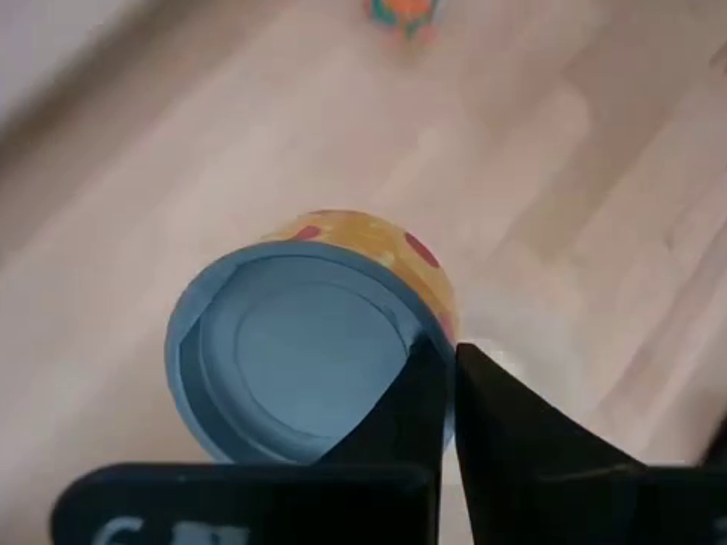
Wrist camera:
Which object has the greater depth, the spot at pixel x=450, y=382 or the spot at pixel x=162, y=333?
spot at pixel x=162, y=333
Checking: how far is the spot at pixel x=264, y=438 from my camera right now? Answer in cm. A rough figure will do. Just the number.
13
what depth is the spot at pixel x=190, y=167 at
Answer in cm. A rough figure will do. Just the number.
34
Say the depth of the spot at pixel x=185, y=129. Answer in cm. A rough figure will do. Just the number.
34
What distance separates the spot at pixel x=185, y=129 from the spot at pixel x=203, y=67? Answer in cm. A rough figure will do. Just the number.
5
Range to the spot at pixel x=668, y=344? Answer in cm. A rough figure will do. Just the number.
37
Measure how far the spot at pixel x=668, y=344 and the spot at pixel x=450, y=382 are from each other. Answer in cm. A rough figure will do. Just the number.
36
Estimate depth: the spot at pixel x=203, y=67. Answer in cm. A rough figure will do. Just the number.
35
